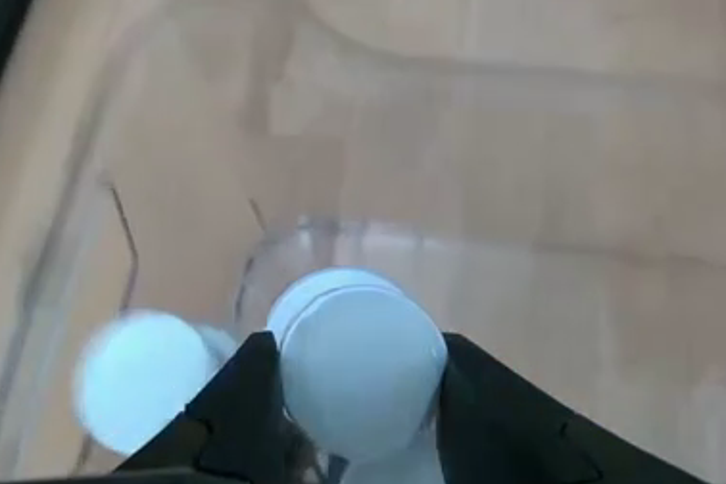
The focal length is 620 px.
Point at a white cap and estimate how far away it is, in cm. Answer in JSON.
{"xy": [150, 363], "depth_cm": 10.9}
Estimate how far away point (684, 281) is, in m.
0.21
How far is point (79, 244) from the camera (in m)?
0.24
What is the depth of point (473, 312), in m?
0.21
